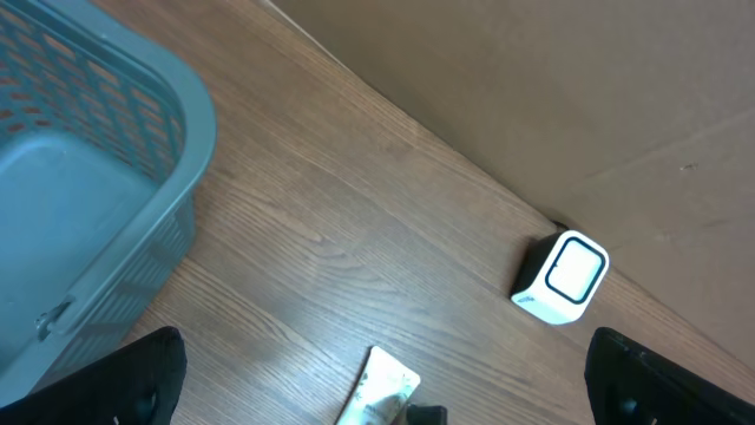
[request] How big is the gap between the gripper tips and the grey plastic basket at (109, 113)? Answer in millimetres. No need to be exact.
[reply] roughly 382 mm
